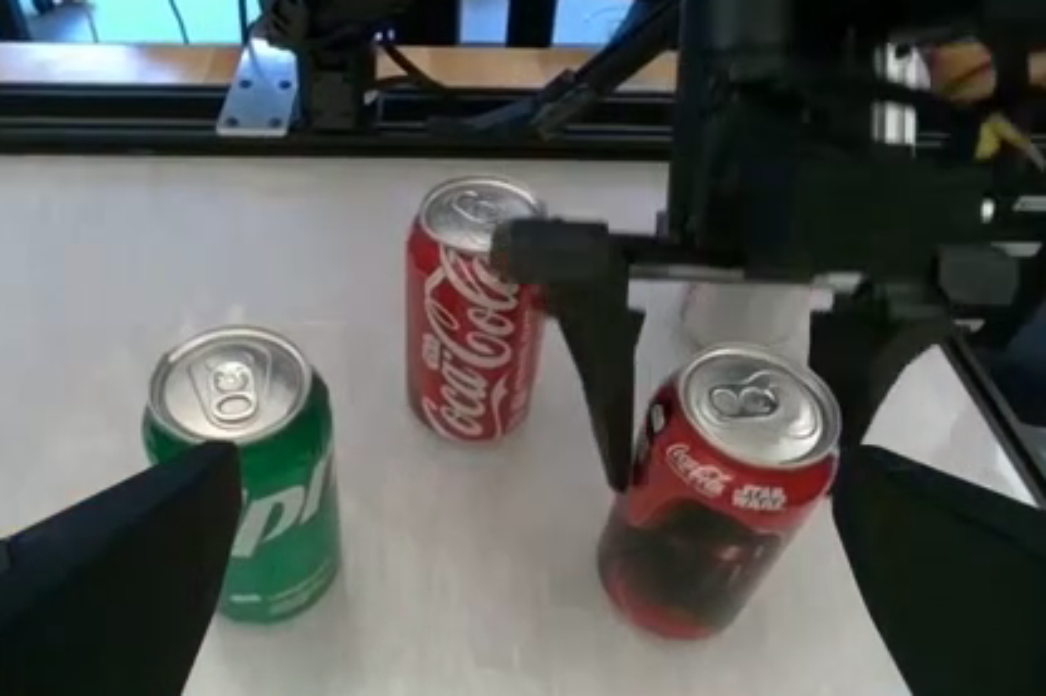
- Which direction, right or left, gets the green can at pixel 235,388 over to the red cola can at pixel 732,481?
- right
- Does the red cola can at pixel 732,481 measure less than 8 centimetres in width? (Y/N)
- Y
